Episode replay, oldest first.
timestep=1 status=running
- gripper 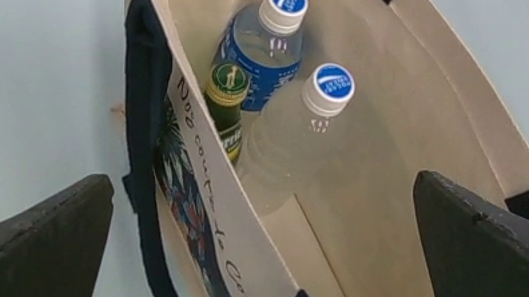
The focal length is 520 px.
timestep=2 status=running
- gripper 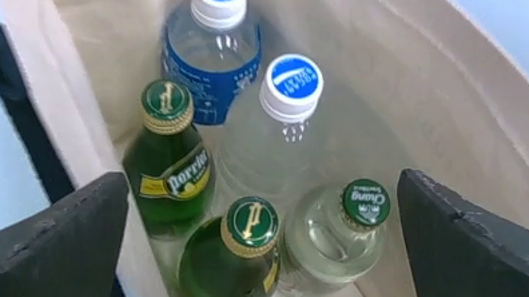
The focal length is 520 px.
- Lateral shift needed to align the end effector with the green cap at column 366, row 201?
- It's 5.5 cm to the right.
